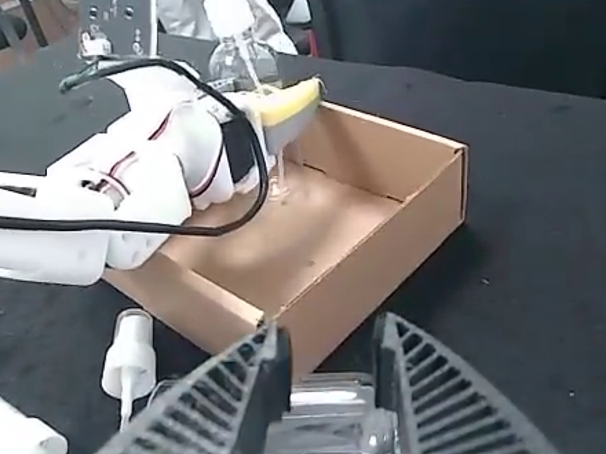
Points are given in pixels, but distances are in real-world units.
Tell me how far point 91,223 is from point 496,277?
7.31 inches

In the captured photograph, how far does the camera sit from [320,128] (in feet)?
1.299

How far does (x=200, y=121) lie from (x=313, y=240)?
10.9 cm

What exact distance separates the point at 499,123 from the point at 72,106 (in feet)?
1.258

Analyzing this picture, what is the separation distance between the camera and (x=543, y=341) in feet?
0.872

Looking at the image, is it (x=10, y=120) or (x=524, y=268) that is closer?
(x=524, y=268)

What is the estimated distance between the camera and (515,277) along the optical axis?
0.297 meters

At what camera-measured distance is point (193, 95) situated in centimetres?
30.7

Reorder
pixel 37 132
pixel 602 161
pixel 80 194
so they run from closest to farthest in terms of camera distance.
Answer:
pixel 80 194 → pixel 602 161 → pixel 37 132

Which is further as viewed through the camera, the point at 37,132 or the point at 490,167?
the point at 37,132

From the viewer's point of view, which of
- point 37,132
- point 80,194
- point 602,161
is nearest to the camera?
point 80,194

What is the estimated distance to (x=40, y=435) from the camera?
28.2 centimetres

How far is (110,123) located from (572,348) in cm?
42.6

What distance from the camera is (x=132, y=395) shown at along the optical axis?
29.4 centimetres

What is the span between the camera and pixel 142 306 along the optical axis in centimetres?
34.8

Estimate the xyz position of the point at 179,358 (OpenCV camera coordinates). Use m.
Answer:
(-0.063, 0.067, 0.322)

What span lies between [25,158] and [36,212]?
0.312m

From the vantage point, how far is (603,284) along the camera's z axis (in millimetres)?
285

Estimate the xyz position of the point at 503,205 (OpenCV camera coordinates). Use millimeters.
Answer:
(112, -12, 339)

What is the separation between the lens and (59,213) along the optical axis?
0.245 meters

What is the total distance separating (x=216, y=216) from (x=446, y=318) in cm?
16.9

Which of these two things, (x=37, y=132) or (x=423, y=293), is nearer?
(x=423, y=293)

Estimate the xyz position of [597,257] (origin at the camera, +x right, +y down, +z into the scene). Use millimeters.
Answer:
(146, 15, 298)
